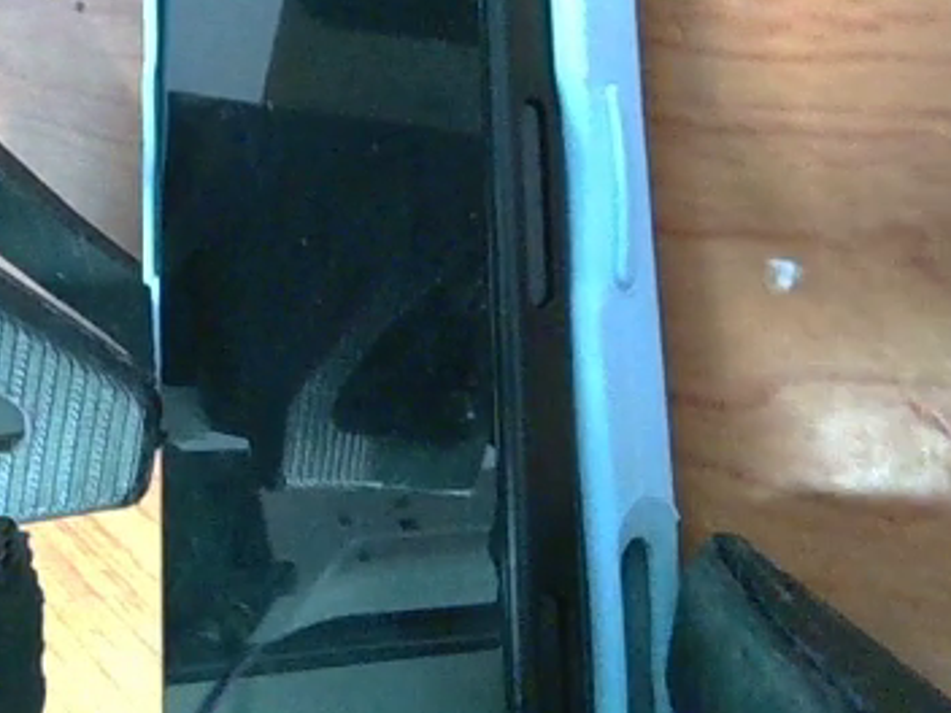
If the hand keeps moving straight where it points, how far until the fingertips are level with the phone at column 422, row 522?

0.005 m

